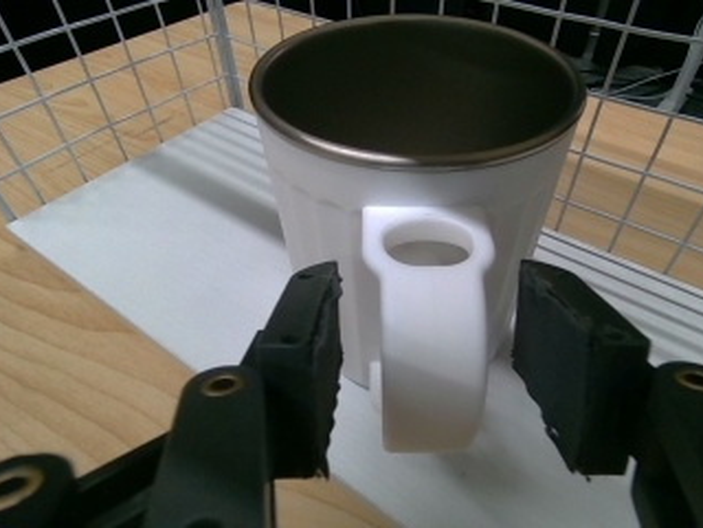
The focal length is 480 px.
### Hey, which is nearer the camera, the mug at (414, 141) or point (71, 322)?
mug at (414, 141)

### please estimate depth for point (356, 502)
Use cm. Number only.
16.2

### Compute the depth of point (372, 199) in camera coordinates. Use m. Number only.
0.106

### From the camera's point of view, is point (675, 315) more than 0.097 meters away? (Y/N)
Y

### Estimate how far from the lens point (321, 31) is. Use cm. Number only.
15.0

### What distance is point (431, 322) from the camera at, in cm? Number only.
8.9

